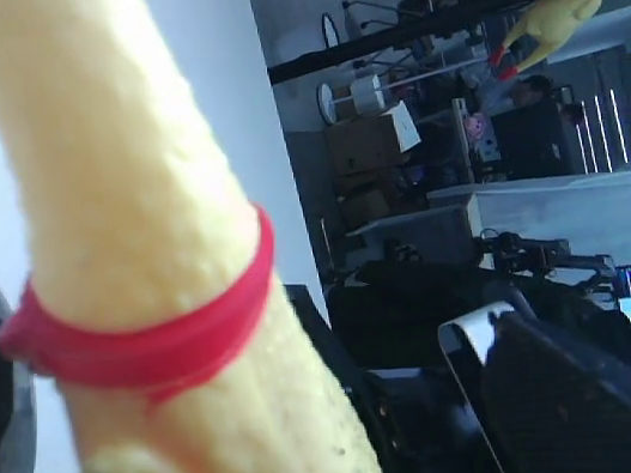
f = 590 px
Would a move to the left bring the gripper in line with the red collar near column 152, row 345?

yes

